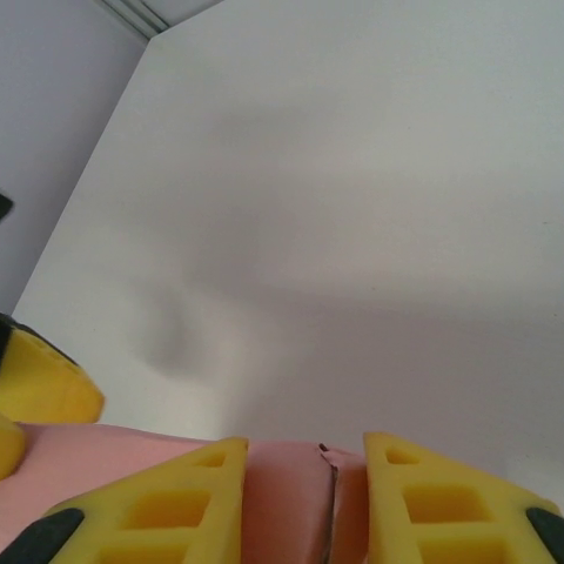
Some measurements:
Q: Need the left-right offset of the paper box near <286, 499> wrt the fingertips.
A: left: 3 millimeters
